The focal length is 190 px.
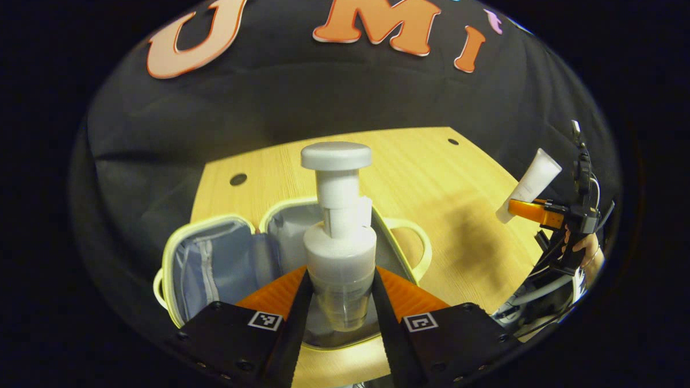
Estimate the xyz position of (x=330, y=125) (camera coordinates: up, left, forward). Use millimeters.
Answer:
(253, 47, 560)

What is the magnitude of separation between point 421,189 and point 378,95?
0.369 meters

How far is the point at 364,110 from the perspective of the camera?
0.554 metres

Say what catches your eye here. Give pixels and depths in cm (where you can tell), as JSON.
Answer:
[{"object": "clear pump bottle", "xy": [339, 253]}, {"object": "light wooden table", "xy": [435, 173], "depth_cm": 50.8}, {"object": "open suitcase", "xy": [217, 265], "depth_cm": 26.5}, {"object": "tube", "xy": [530, 184]}]

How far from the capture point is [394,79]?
47.1cm

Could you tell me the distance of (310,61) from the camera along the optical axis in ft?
1.131

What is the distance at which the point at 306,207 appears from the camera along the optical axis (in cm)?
35.5

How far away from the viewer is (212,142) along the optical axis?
1.407ft

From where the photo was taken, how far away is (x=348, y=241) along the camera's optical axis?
0.326 feet

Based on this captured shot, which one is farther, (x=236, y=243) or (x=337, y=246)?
(x=236, y=243)

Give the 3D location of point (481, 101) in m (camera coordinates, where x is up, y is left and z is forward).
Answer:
(0.597, -0.780, 0.699)

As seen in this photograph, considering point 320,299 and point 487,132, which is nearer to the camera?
point 320,299

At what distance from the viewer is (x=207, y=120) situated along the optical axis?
0.357m

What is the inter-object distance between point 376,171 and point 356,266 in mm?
412

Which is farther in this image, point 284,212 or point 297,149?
point 297,149

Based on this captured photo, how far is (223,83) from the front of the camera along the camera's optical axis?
0.964 ft

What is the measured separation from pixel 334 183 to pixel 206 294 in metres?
0.354
